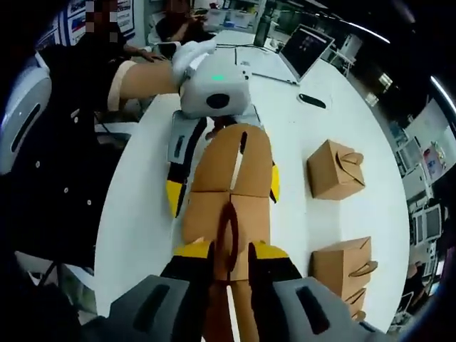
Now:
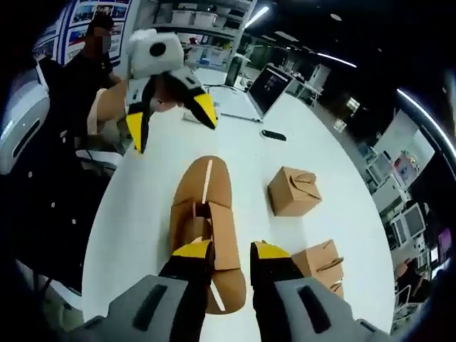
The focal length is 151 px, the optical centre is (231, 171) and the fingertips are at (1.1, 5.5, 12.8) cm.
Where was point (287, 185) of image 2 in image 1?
[332, 164]
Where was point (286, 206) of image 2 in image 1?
[328, 189]
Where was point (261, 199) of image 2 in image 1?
[299, 175]
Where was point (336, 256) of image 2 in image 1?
[370, 258]
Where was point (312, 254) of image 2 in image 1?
[348, 256]
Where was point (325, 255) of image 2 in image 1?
[361, 256]
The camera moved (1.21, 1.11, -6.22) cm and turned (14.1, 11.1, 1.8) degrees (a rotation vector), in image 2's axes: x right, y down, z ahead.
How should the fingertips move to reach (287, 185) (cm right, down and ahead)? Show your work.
Match in image 1: (332, 164)
Lens distortion: too large to triangulate
Depth ≈ 31.9 cm
Right of the camera ≈ 12.6 cm
Down from the camera ≈ 3.1 cm
Offset = (right, down, depth) - fingertips = (12.6, 3.1, 31.9) - (1.1, 5.5, 12.8) = (11.5, -2.4, 19.1) cm
Would the fingertips close on that exact spot? no
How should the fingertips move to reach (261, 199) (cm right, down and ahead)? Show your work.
Match in image 1: (299, 175)
Lens distortion: small
With the camera's turn undone = (299, 175) rotated by (-14.1, -11.1, -1.8) degrees = (269, 210)
Shift in y = 210 - 199 = 11 px
Pixels from centre = 210 - 171 = 39 px
Depth = (focal length × move down - pixels from centre × move ahead) / shift = (151 × 1.11 - 39 × (-6.22)) / 11 = (167.61 - (-242.58)) / 11 = 410.19 / 11 = 37.3 cm
Right of the camera ≈ 7.6 cm
Down from the camera ≈ 7.2 cm
Offset = (right, down, depth) - fingertips = (7.6, 7.2, 37.3) - (1.1, 5.5, 12.8) = (6.5, 1.7, 24.5) cm
Would the fingertips close on that exact spot? no
